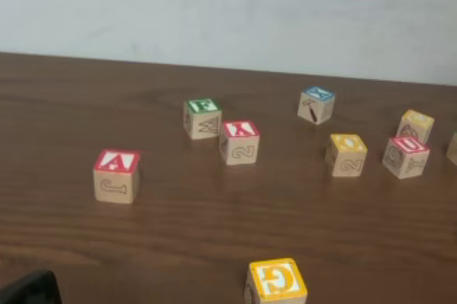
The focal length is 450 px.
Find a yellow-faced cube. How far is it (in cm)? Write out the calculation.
Pixel: (275, 293)
Edge pixels: (244, 299), (306, 290)
Apparent span = sqrt((306 - 244)**2 + (299 - 290)**2) = 63 px
True span ~ 4.1 cm
Depth = focal length * true span / apparent span = 450 * 4.1 / 63 = 29.3 cm
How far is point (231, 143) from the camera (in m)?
0.414
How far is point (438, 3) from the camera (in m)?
0.618
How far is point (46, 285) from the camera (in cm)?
9.0
